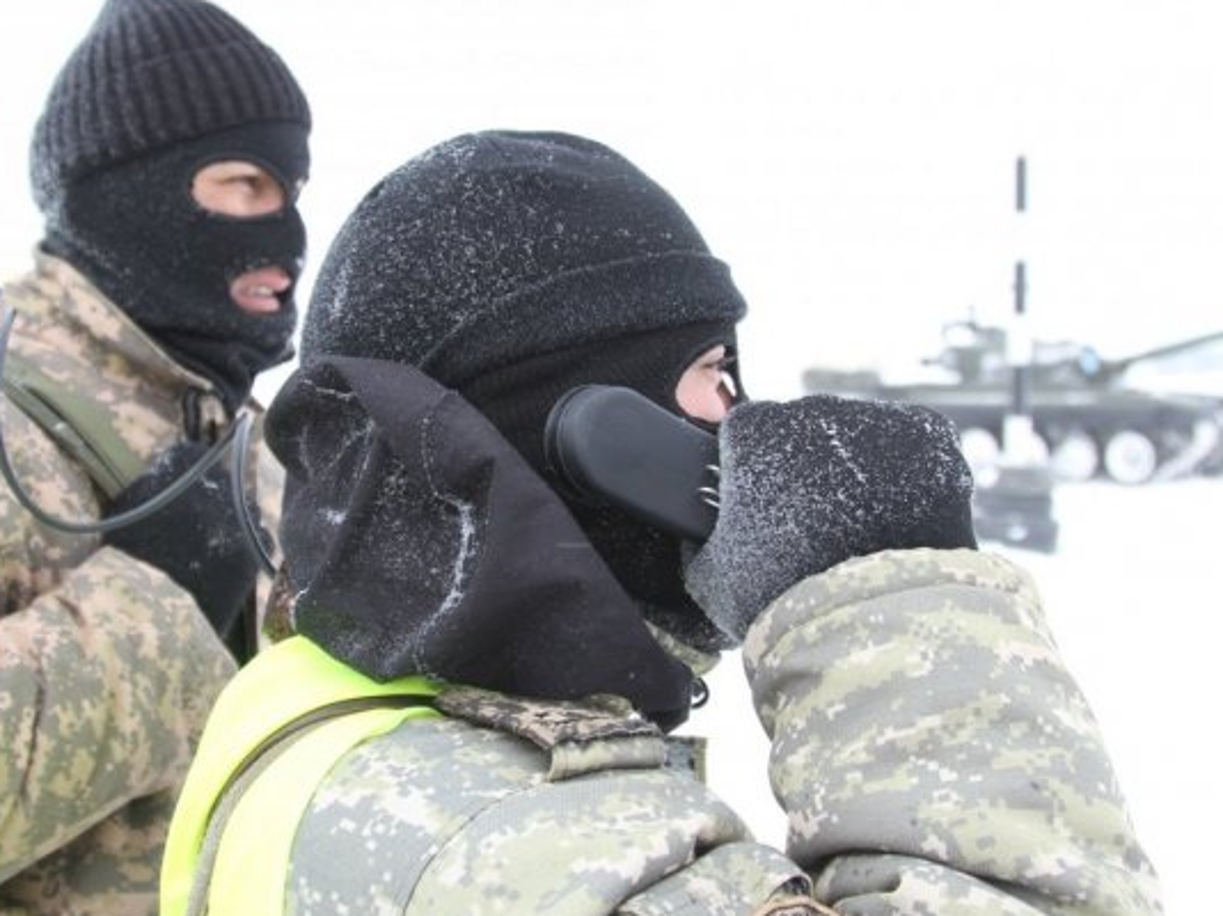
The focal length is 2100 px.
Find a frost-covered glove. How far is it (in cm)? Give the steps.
Location: (825, 498)
Opposite edges: (683, 573), (956, 438)
Apparent span = sqrt((956 - 683)^2 + (573 - 438)^2) = 305 px
Real span: about 14.3 cm
Distance = focal length * real span / apparent span = 2100 * 14.3 / 305 = 98.5 cm
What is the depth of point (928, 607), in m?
0.96
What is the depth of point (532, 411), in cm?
110.0
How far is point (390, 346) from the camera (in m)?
1.11
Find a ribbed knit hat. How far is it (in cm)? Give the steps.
Location: (511, 259)
Opposite edges: (319, 278), (704, 241)
Apparent span = sqrt((704 - 319)^2 + (278 - 241)^2) = 387 px
Real span: about 20.5 cm
Distance = focal length * real span / apparent span = 2100 * 20.5 / 387 = 111.2 cm
